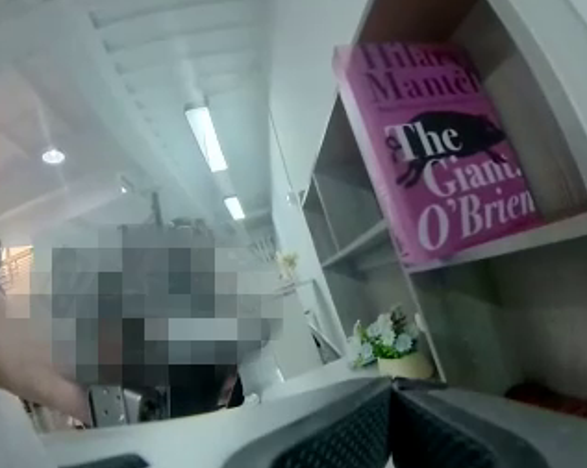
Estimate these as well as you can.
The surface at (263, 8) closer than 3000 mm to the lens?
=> yes
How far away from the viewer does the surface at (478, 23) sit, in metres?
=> 0.236 m
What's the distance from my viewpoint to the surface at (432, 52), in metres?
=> 0.267 m
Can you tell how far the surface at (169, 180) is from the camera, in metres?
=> 3.670 m
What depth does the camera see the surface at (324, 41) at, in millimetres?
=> 800 mm
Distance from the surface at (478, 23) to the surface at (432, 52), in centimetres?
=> 7.2 cm
